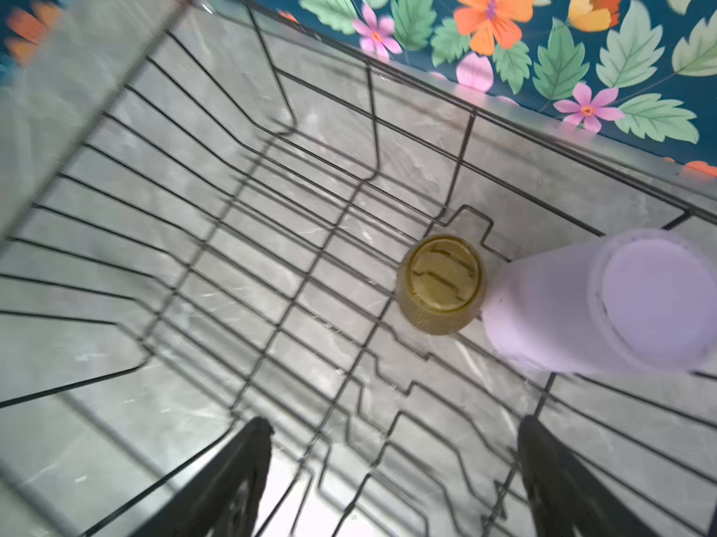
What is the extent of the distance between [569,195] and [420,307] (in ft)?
0.705

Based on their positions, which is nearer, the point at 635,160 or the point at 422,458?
the point at 422,458

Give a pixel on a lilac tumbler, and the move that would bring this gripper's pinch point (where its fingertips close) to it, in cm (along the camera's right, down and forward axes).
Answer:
[615,302], offset (10.1, -3.4, 2.3)

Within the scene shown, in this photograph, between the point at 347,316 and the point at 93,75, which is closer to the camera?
the point at 347,316

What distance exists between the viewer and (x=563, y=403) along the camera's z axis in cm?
24.8

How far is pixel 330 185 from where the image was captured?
12.81 inches

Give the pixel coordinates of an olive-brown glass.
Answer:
(441, 285)

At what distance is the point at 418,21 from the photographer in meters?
0.303

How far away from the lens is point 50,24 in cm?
44.4

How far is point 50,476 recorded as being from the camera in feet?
1.066

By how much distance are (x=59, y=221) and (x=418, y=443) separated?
1.472 ft

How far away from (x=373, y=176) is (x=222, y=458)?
0.916 ft

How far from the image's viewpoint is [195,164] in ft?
1.181

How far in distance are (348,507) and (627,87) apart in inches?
17.06

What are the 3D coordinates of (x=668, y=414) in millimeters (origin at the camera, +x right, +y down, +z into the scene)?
(264, 117, 232)

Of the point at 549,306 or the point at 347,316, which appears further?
the point at 347,316

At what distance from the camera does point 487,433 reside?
10.10 inches

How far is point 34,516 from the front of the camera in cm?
32.1

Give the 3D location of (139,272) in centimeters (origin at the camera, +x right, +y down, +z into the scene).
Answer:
(-22.9, 0.3, 34.7)
